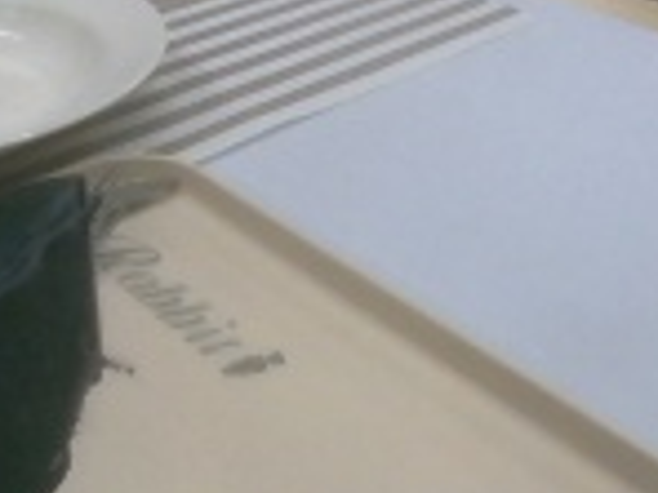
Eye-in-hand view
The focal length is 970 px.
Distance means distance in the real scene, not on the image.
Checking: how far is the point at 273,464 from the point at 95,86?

0.204 meters

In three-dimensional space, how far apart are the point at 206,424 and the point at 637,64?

0.329 meters

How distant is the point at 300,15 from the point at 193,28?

0.062 meters

